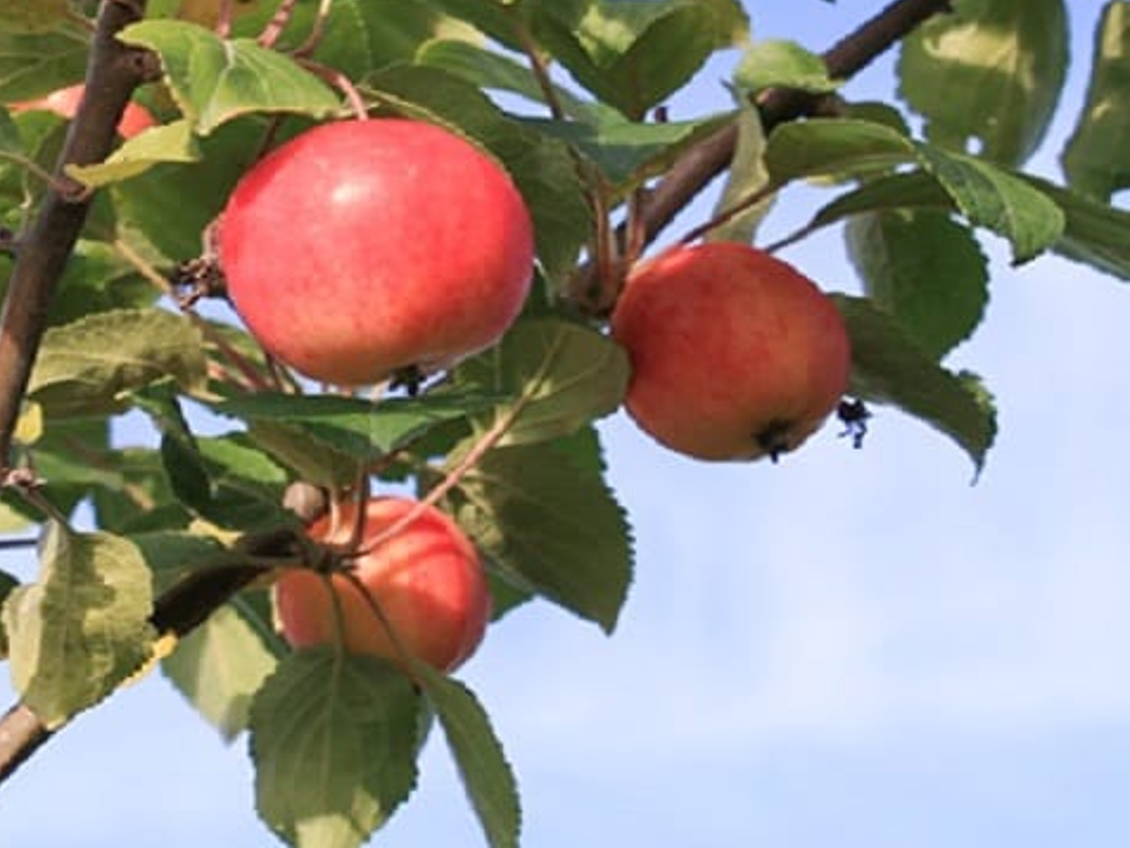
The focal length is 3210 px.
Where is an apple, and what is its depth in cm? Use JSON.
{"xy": [376, 250], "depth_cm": 65.7}
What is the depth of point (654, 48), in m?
0.800
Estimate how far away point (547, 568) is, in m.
0.829
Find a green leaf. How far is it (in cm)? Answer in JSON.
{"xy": [359, 416], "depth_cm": 65.9}
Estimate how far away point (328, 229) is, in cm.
65.9
